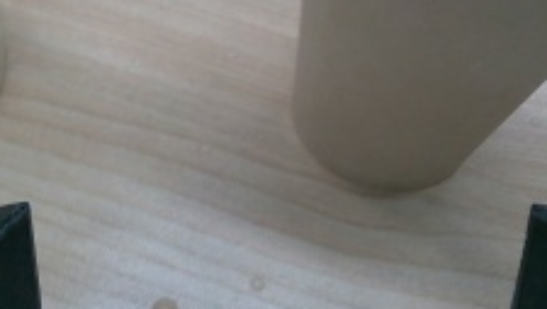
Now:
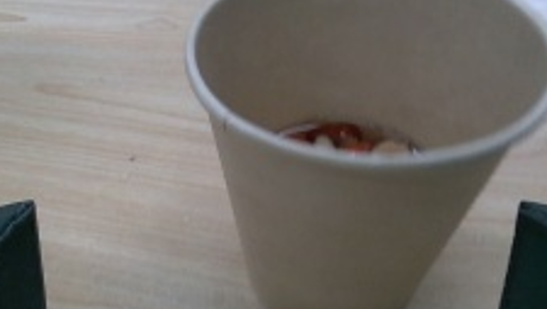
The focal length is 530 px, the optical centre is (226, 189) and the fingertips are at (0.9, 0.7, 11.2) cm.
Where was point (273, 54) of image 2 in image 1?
out of view
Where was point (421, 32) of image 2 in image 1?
out of view
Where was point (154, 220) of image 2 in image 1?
[195, 50]
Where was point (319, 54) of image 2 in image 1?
out of view
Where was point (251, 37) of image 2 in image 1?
out of view
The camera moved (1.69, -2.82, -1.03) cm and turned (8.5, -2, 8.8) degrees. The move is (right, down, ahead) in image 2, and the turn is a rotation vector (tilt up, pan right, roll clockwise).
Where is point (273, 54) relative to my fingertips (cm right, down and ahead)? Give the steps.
In image 1: out of view, so can't triangulate
Depth ≈ 15.1 cm
Right of the camera = (x − centre x) × depth / focal length = (273 − 226) × 15.1 / 530 = 1.3 cm
Down from the camera = (y − centre y) × depth / focal length = (54 − 189) × 15.1 / 530 = -3.8 cm
Offset = (right, down, depth) − fingertips = (1.3, -3.8, 15.1) − (0.9, 0.7, 11.2) = (0.4, -4.5, 3.9) cm
Would the fingertips close on that exact spot? no
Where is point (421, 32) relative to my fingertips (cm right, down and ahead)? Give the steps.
In image 1: out of view, so can't triangulate
Depth ≈ 14.4 cm
Right of the camera = (x − centre x) × depth / focal length = (421 − 226) × 14.4 / 530 = 5.3 cm
Down from the camera = (y − centre y) × depth / focal length = (32 − 189) × 14.4 / 530 = -4.3 cm
Offset = (right, down, depth) − fingertips = (5.3, -4.3, 14.4) − (0.9, 0.7, 11.2) = (4.4, -5.0, 3.2) cm
Would the fingertips close on that exact spot? no
